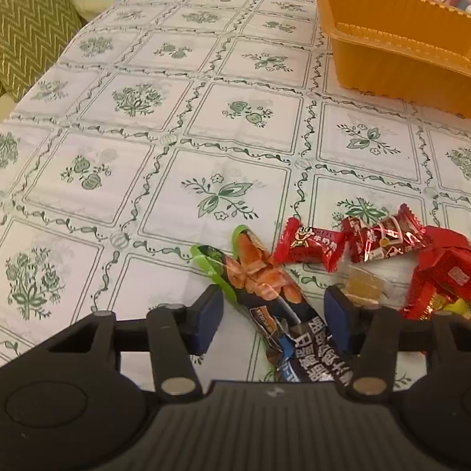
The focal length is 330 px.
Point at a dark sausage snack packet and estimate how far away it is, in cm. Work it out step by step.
Position in the image: (252, 281)
Endpoints: (256, 324), (301, 291)
Span in pixels = √((301 - 256)² + (324 - 291)²) = 56 px
True span ≈ 2.8 cm
Distance from the camera = focal length × true span / span in pixels = 330 × 2.8 / 56 = 16.5 cm
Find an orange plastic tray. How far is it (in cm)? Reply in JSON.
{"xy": [457, 69], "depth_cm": 22.2}
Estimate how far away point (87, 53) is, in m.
0.294
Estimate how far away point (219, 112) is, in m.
0.253
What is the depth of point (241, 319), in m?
0.165
